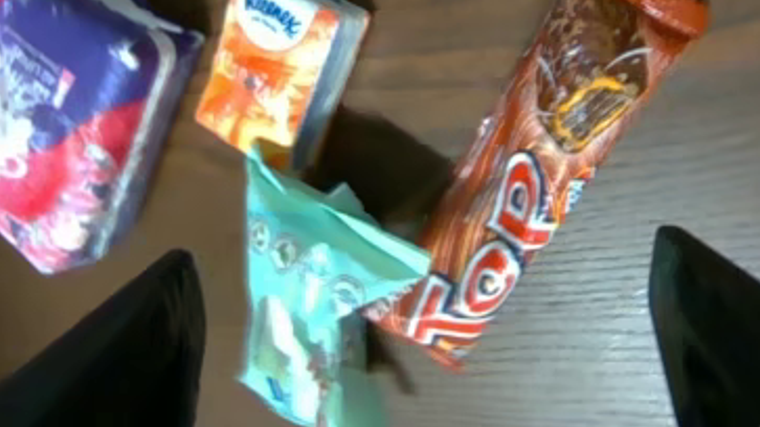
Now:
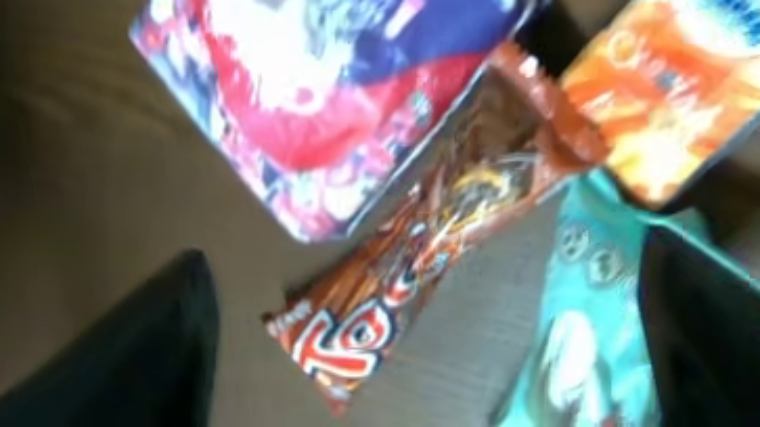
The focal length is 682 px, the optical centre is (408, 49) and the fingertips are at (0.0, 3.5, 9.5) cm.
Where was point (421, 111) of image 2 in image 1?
[99, 157]
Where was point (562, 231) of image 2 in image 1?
[251, 226]
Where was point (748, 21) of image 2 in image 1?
[284, 20]
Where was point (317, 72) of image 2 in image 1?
[11, 145]
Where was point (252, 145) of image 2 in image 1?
out of view
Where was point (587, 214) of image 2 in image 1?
[264, 209]
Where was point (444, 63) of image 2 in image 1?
[102, 118]
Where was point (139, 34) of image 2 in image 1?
out of view
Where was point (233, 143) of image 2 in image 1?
out of view
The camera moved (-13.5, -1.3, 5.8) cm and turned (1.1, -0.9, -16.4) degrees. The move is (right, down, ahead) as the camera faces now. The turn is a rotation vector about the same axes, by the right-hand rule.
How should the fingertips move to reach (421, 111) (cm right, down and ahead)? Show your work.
Match in image 1: (99, 157)
Lens distortion: small
Corrected for the turn = (99, 157) rotated by (-1.1, 0.9, 16.4) degrees = (91, 80)
Shift in x = 91 - 421 = -330 px
Pixels from centre = 91 - 408 = -317 px
Depth = (focal length * move right - pixels from centre * move ahead) / shift = (682 * (-13.5) - (-317) * 5.8) / (-330) = (-9207 - (-1838.6)) / (-330) = -7368.4 / (-330) = 22.3 cm
Right of the camera = (x - centre x) * depth / focal length = (421 - 408) * 22.3 / 682 = 0.4 cm
Down from the camera = (y - centre y) * depth / focal length = (111 - 49) * 22.3 / 682 = 2.0 cm
Offset = (right, down, depth) - fingertips = (0.4, 2.0, 22.3) - (0.0, 3.5, 9.5) = (0.4, -1.5, 12.8) cm
Is that point where the fingertips would close? no
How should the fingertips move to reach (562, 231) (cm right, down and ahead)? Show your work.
Match in image 1: (251, 226)
Lens distortion: small
Corrected for the turn = (251, 226) rotated by (-1.1, 0.9, 16.4) degrees = (216, 189)
Shift in x = 216 - 562 = -346 px
Pixels from centre = 216 - 408 = -192 px
Depth = (focal length * move right - pixels from centre * move ahead) / shift = (682 * (-13.5) - (-192) * 5.8) / (-346) = (-9207 - (-1113.6)) / (-346) = -8093.4 / (-346) = 23.4 cm
Right of the camera = (x - centre x) * depth / focal length = (562 - 408) * 23.4 / 682 = 5.3 cm
Down from the camera = (y - centre y) * depth / focal length = (231 - 49) * 23.4 / 682 = 6.2 cm
Offset = (right, down, depth) - fingertips = (5.3, 6.2, 23.4) - (0.0, 3.5, 9.5) = (5.3, 2.7, 13.9) cm
Is that point where the fingertips would close? no
